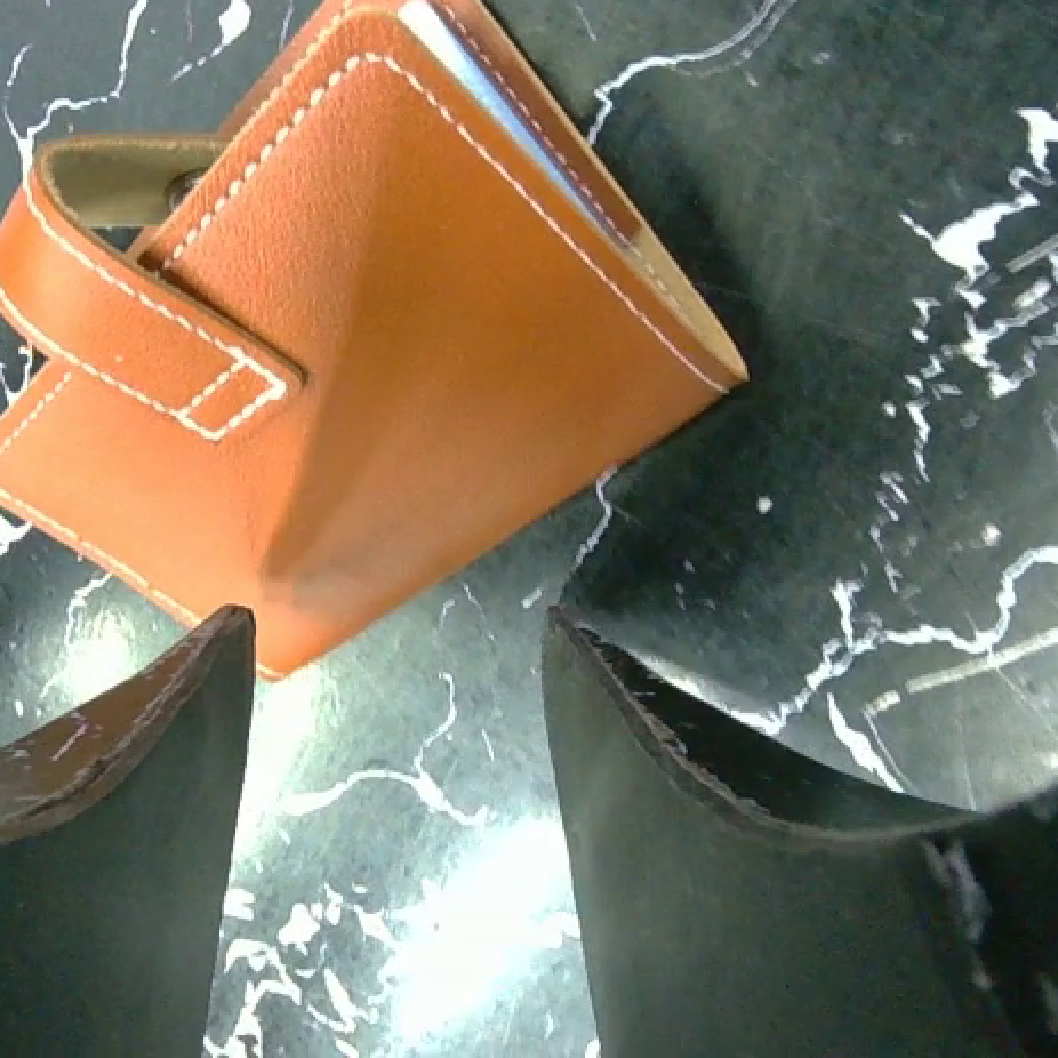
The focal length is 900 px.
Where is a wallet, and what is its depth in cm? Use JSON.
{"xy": [380, 332], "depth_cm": 11.7}
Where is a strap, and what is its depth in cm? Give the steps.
Location: (78, 298)
Edges: (80, 138), (175, 420)
Size in the image = sqrt((175 - 80)^2 + (420 - 138)^2) = 298 px
Real size ≈ 3.7 cm
Depth = focal length * real size / size in the image = 900 * 3.7 / 298 = 11.2 cm
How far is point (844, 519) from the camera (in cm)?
13.2
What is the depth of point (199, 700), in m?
0.108
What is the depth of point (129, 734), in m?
0.092
